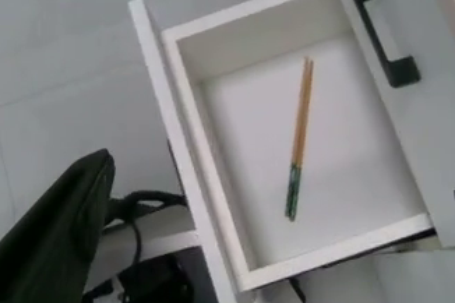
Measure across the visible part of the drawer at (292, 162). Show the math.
Physical size: about 32.2 cm
Endpoints: (240, 6), (326, 264)
Size in pixels = sqrt((326 - 240)^2 + (264 - 6)^2) = 272 px
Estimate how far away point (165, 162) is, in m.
1.063
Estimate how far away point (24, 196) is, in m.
1.116
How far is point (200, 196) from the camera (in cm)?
47.8
